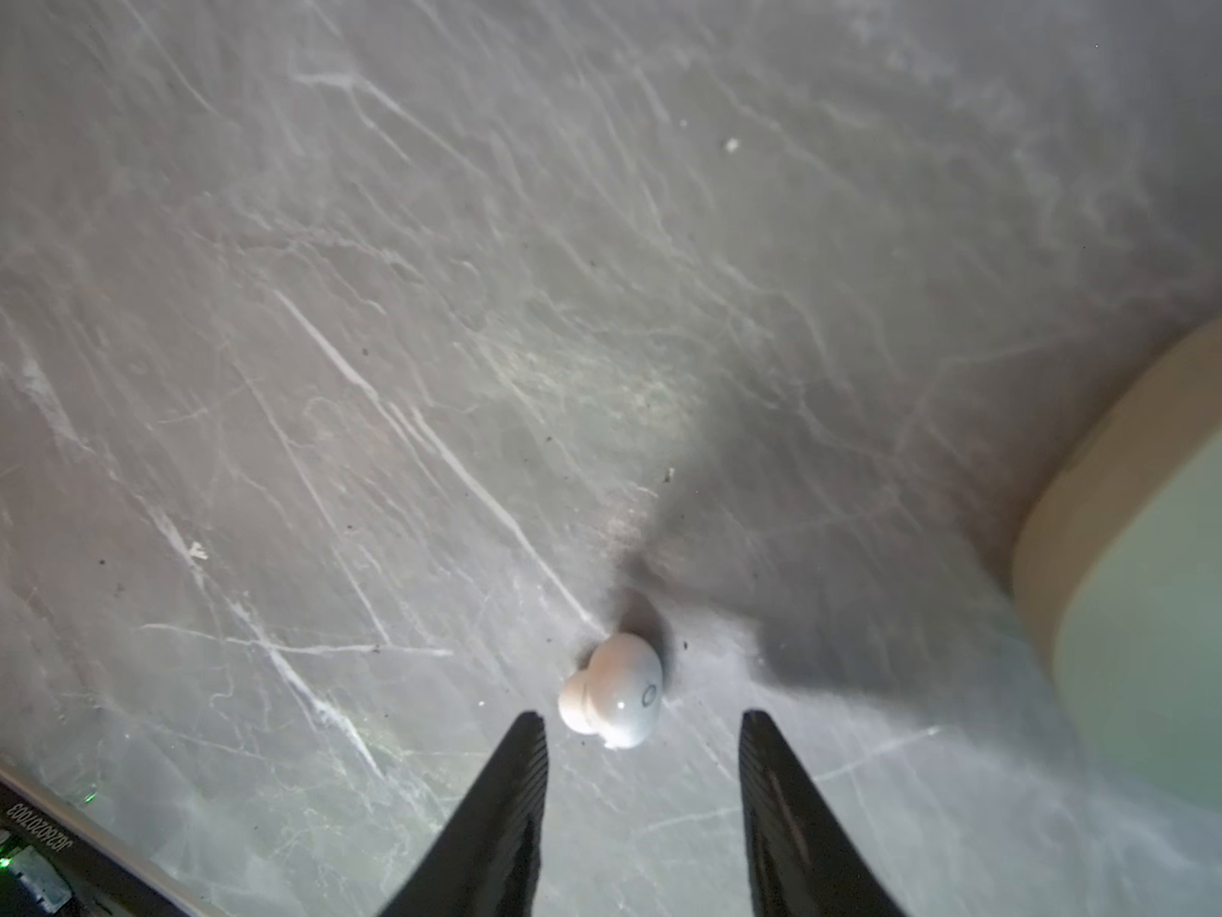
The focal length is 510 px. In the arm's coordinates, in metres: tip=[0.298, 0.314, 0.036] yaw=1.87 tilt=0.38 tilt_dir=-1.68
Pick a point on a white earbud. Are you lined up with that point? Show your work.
White earbud: at (610, 698)
Going straight down, the gripper lands at: (653, 698)
Gap right in the picture ≈ -0.008 m
Gap up in the picture ≈ 0.000 m
Picture right, in the arm's axes = (cos(yaw), sin(yaw)) = (cos(1.87), sin(1.87)) = (-0.295, 0.956)
Picture up, in the arm's axes = (-sin(yaw), cos(yaw)) = (-0.956, -0.295)
Move = gap right · picture right + gap up · picture up = -0.008 · (-0.295, 0.956) + 0.000 · (-0.956, -0.295) = (0.002, -0.008) m
Goal = tip + move = (0.298, 0.314) + (0.002, -0.008) = (0.300, 0.306) m
Length of the move = √(0.002² + (-0.008)²) = 0.008 m
Lined up (within 0.02 m)? 0.008 < 0.02, so yes
